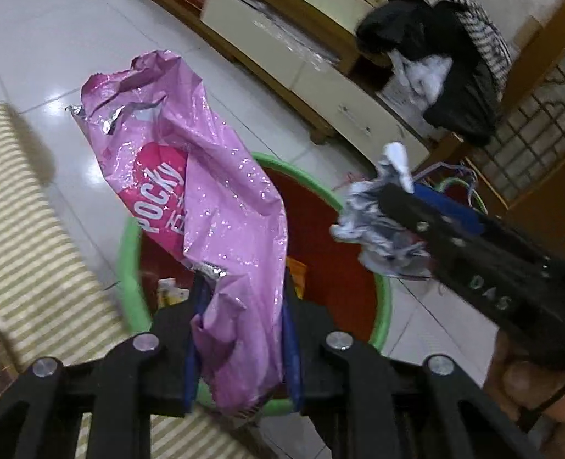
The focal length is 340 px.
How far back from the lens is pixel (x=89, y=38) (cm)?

96

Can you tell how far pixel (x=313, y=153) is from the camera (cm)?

109

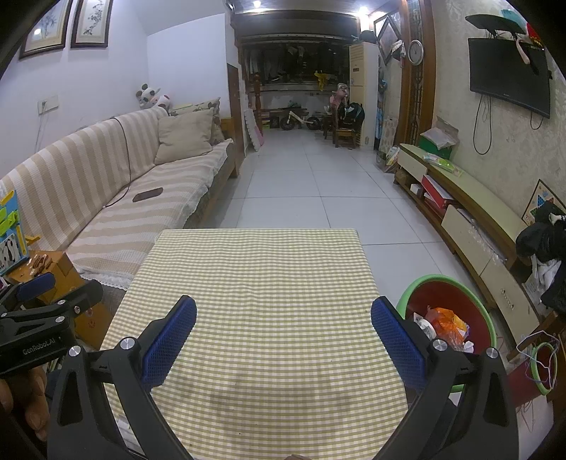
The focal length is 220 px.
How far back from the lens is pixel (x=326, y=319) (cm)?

36

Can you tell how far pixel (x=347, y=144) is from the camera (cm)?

292

